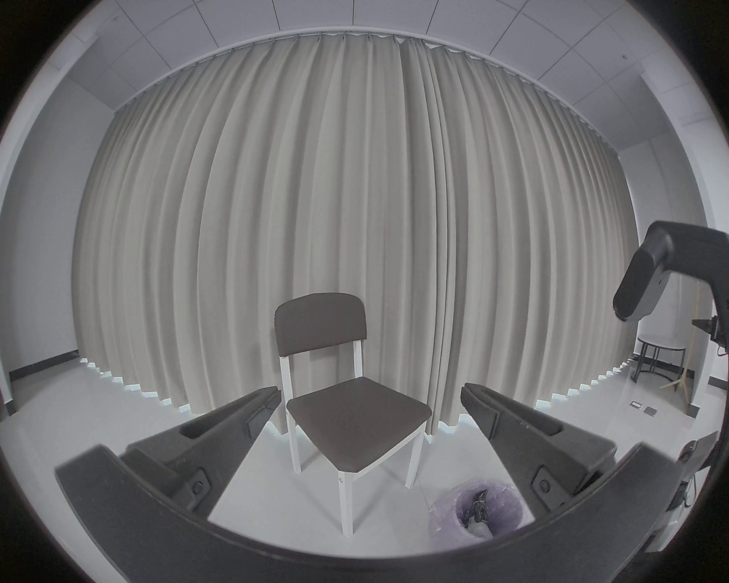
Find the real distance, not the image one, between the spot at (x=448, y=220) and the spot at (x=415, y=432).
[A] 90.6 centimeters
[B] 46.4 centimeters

[A]

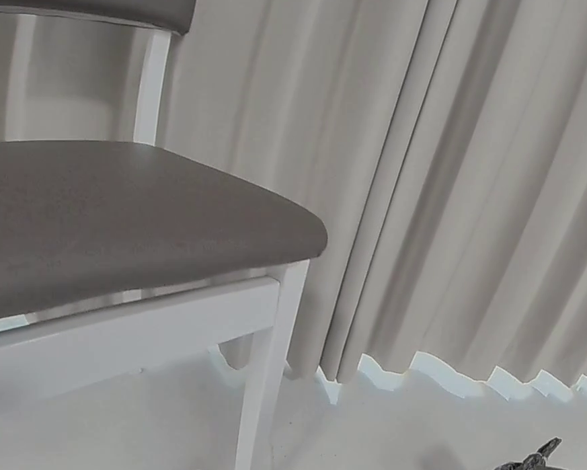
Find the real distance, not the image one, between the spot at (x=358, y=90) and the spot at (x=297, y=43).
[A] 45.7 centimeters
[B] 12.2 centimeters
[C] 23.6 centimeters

[B]

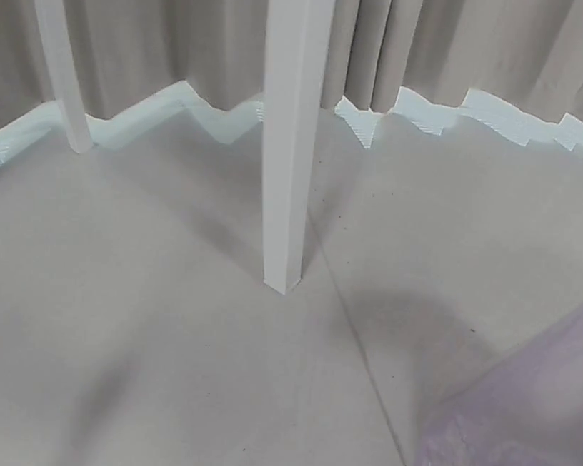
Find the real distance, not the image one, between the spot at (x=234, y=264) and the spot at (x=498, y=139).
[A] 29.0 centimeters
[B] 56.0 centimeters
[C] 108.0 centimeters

[B]

